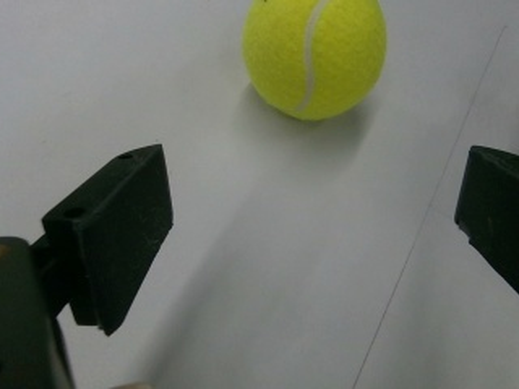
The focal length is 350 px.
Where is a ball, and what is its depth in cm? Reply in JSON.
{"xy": [315, 54], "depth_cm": 13.7}
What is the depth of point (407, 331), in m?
0.142
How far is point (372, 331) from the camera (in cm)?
14.0
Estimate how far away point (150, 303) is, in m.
0.129
